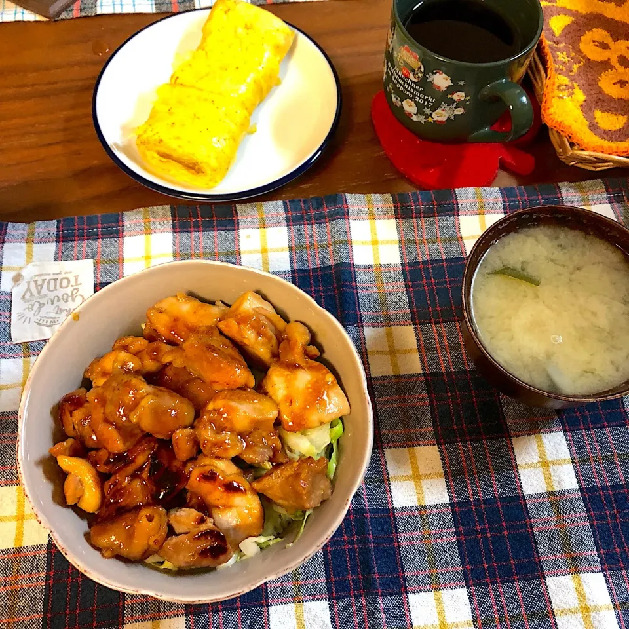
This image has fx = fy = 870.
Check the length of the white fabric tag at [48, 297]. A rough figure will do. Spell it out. Six centimetres.
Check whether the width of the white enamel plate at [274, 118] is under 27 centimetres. Yes.
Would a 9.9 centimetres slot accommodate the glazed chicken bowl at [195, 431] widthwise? No.
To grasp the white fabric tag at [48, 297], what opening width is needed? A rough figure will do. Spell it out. Four centimetres.
